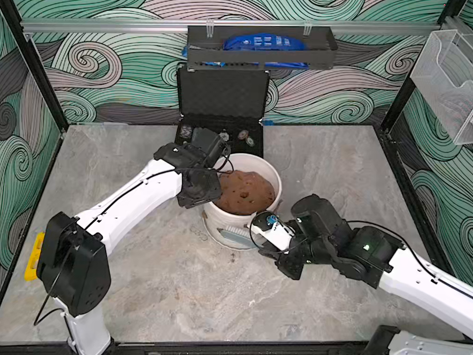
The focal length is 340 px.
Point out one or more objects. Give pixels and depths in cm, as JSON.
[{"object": "green white scrub brush", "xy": [236, 232], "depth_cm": 75.0}, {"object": "blue object on shelf", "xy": [235, 43], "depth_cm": 94.6}, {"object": "black poker chip case", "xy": [232, 103], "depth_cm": 115.2}, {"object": "brown mud filling", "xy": [246, 193], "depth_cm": 92.0}]
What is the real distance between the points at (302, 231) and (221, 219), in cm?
27.4
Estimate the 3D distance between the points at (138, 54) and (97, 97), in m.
0.236
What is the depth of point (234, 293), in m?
0.858
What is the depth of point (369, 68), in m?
1.103
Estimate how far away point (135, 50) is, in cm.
105.7
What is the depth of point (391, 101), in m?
1.202
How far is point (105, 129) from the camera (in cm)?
122.9
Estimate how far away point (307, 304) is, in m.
0.838
